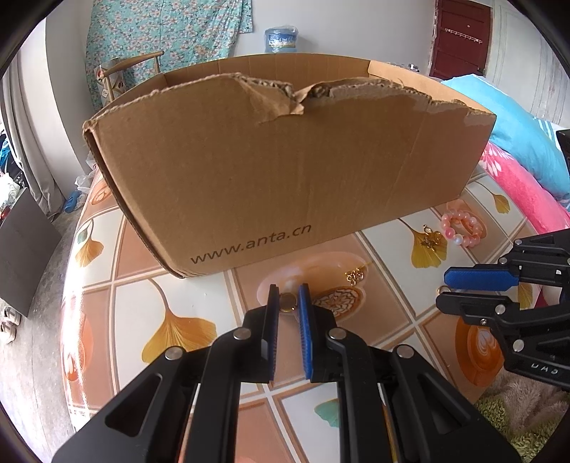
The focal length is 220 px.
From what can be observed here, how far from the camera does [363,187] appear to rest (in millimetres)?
122

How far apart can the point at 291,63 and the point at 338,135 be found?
22.2 centimetres

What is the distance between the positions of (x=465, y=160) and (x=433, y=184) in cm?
4.7

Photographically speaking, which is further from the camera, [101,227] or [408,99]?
[101,227]

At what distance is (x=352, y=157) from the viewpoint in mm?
101

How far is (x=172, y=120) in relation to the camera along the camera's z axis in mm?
60

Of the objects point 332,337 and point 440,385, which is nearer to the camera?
point 440,385

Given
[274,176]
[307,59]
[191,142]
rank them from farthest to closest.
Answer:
[307,59] → [274,176] → [191,142]

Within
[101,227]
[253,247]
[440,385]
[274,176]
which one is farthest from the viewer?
[101,227]

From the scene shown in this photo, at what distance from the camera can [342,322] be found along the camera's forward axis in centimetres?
11.9

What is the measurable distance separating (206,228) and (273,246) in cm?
4.6

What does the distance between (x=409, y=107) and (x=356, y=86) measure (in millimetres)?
37

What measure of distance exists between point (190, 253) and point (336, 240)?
100 mm

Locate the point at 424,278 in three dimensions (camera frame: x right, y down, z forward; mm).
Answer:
(100, 28, 134)

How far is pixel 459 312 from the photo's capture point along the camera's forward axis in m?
0.102

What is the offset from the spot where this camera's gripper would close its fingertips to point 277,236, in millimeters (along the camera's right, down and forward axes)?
(-5, -37, 0)

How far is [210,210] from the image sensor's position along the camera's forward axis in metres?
0.098

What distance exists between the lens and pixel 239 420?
0.083 metres

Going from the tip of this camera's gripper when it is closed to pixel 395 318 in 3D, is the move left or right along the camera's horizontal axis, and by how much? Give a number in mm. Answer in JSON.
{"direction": "right", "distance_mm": 68}

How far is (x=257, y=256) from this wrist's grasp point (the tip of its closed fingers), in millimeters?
32

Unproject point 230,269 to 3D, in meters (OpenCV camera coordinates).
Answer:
(-0.036, 0.019, 0.141)

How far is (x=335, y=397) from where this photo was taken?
0.300 ft

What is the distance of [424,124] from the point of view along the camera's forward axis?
95 mm

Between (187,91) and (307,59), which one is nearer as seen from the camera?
(187,91)

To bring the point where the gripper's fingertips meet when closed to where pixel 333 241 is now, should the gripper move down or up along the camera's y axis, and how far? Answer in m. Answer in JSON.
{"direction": "up", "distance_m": 0.034}

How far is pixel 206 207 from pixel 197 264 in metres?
0.045

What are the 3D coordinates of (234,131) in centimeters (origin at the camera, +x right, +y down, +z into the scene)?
(-1.9, -4.0, 7.2)
